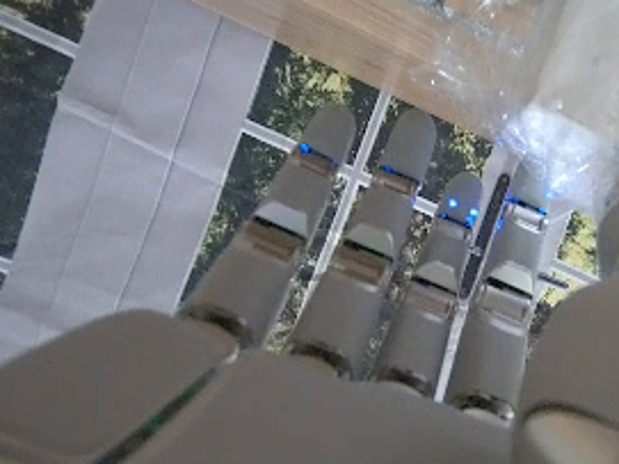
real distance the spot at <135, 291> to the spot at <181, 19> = 24 centimetres
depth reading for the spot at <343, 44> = 41 centimetres
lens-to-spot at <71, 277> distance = 58 centimetres
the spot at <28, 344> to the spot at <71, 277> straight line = 7 centimetres
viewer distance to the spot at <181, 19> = 54 centimetres
